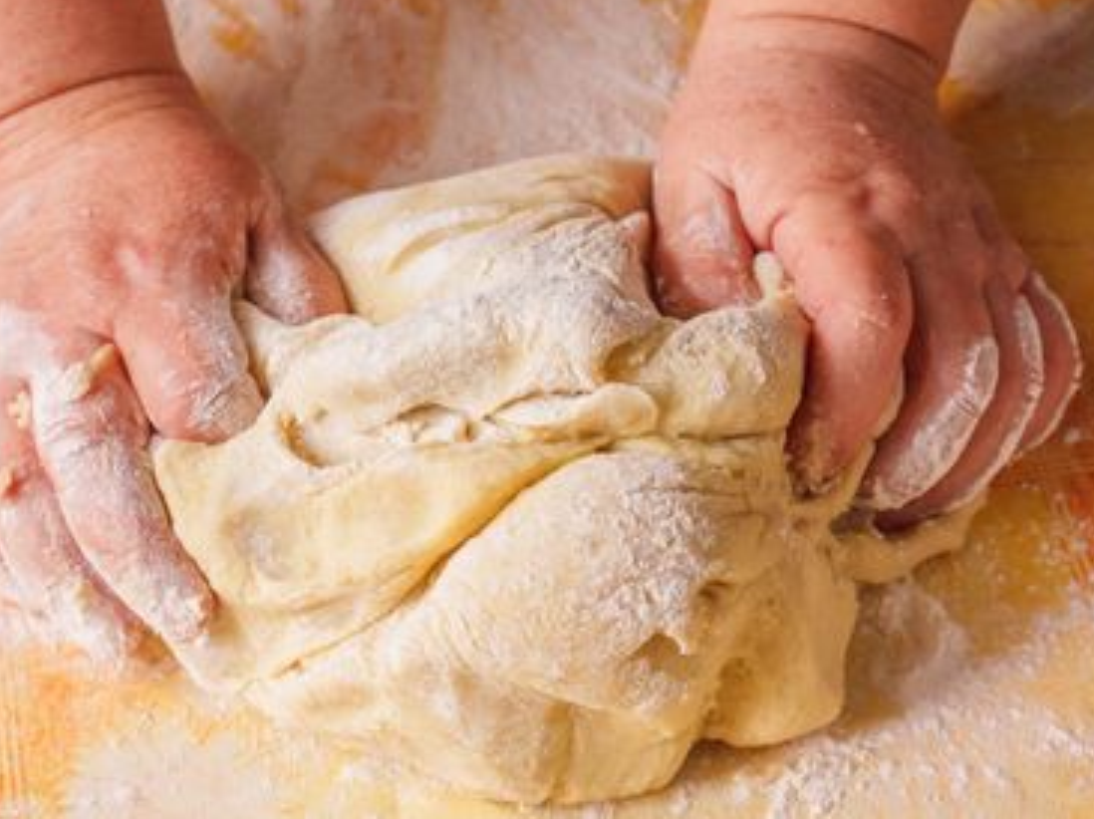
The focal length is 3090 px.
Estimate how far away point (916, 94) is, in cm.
90.0
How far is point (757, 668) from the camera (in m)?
0.801
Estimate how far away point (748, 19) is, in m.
0.903
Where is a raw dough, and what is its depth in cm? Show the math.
Position in the image: (527, 500)
Edges: (162, 446), (850, 620)
Size in the image = √((850 − 162)² + (620 − 446)²) = 710 px
True size ≈ 18.0 cm
Distance from the camera = focal length × true size / size in the image = 3090 × 18.0 / 710 = 78.3 cm
